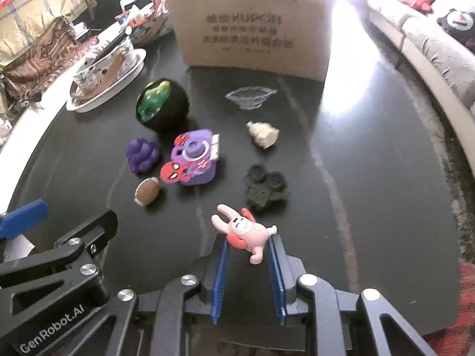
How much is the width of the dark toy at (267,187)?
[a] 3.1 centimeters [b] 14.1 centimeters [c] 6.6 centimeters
a
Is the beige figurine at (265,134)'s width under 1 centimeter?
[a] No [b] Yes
a
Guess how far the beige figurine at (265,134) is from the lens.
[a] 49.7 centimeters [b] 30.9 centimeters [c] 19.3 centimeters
c
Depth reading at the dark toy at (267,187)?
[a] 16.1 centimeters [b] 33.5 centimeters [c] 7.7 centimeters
a
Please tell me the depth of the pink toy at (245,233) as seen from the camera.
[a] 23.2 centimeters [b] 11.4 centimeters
b
